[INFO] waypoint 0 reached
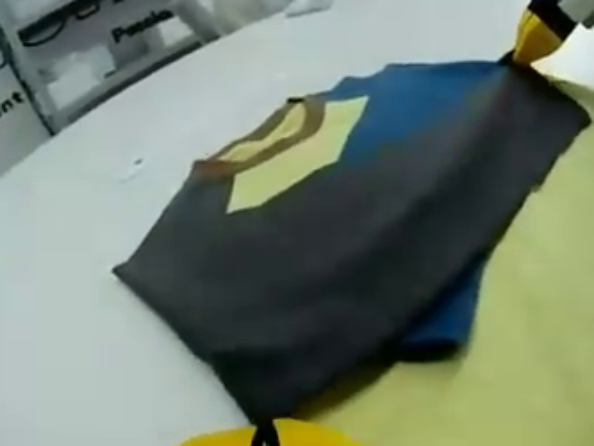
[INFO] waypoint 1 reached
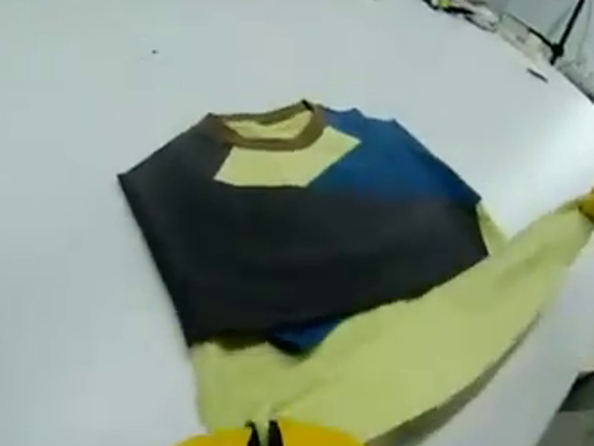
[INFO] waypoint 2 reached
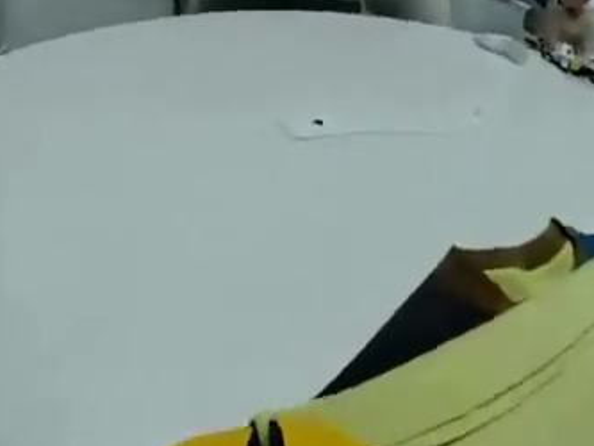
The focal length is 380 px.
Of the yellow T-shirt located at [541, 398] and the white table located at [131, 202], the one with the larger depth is the white table.
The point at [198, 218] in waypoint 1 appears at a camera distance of twenty-eight centimetres.
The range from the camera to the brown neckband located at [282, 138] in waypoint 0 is thirty centimetres.
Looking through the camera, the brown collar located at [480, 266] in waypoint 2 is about nineteen centimetres away.
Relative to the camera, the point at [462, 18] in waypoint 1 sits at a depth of one hundred twenty-seven centimetres.
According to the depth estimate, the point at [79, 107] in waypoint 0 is one hundred sixty-four centimetres from the camera.
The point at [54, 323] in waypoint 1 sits twenty centimetres from the camera.
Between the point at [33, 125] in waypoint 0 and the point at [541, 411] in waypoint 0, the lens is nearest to the point at [541, 411] in waypoint 0.
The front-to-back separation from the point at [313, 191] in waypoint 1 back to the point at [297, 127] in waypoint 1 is six centimetres.
